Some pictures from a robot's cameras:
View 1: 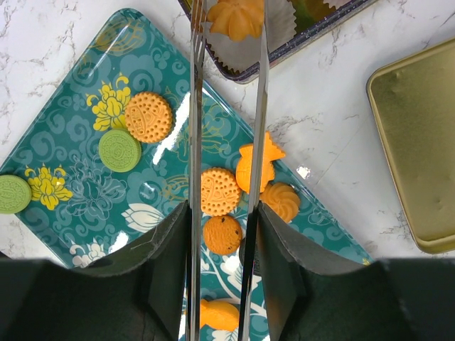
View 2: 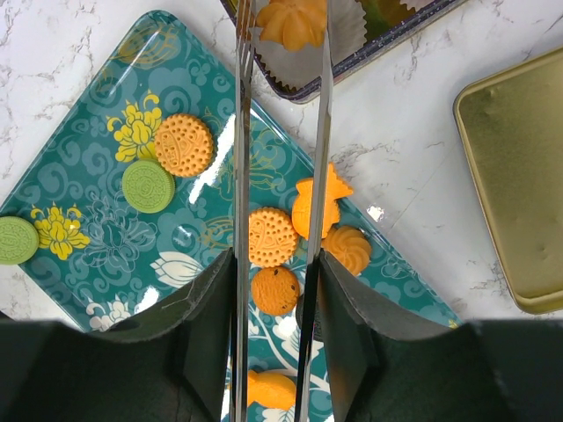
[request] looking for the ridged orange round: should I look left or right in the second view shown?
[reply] left
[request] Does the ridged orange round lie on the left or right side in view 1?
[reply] left
